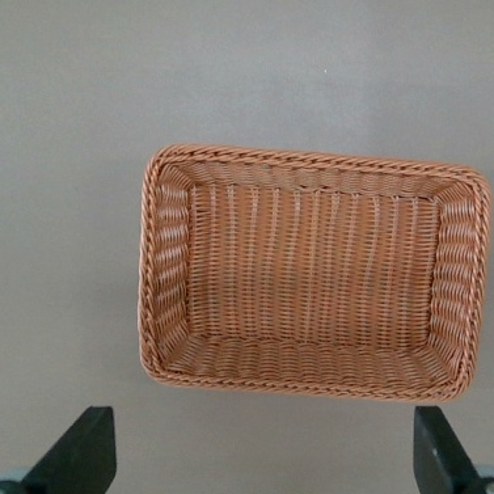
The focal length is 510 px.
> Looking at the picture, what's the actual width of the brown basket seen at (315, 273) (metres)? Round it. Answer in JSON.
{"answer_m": 0.24}
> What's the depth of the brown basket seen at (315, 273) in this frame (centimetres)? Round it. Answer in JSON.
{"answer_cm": 56}
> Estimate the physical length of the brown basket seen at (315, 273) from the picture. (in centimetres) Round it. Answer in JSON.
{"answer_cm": 34}
